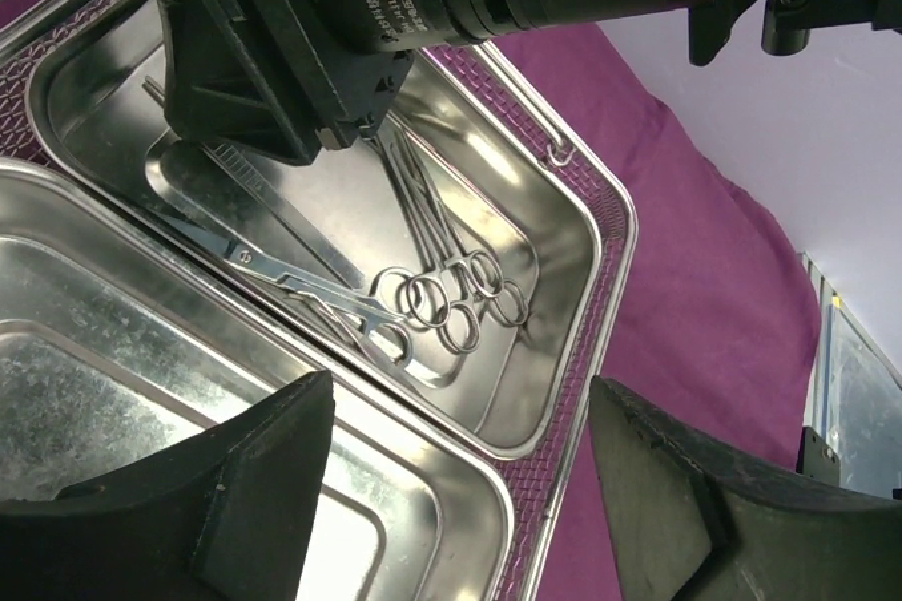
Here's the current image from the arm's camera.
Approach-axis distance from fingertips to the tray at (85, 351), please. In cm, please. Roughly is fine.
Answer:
4
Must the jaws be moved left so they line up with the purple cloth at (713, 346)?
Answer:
no
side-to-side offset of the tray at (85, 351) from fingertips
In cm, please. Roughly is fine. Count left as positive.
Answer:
13
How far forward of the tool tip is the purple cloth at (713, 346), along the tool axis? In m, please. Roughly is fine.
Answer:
0.21
